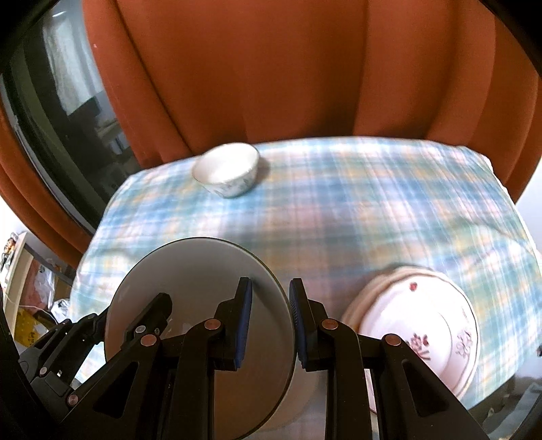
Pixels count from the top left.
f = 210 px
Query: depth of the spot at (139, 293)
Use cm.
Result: 11.9 cm
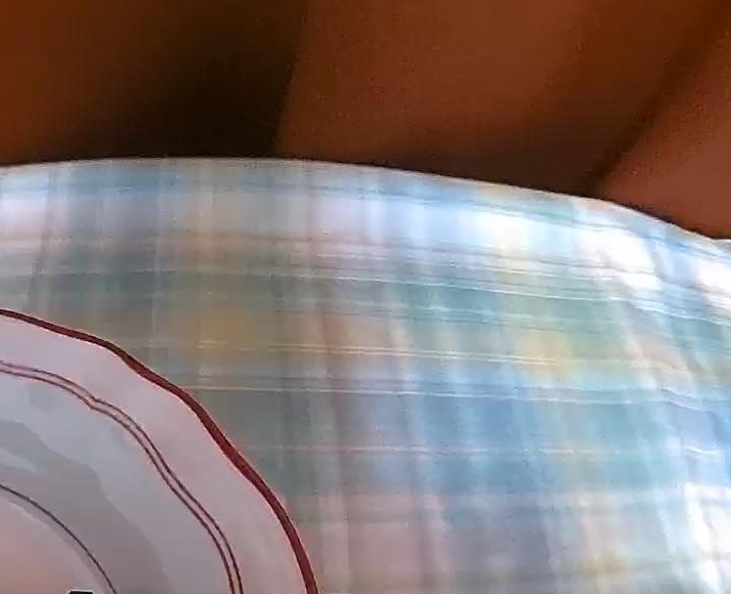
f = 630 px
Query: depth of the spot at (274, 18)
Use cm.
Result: 31.7 cm
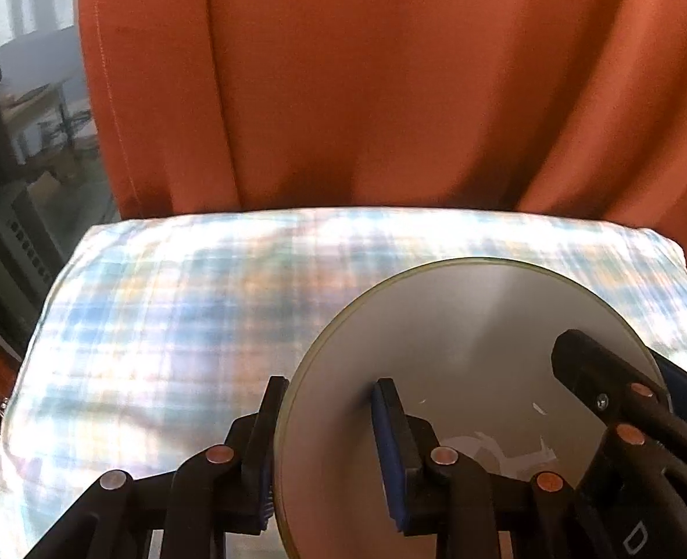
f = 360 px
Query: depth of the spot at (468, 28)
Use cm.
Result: 30.3 cm
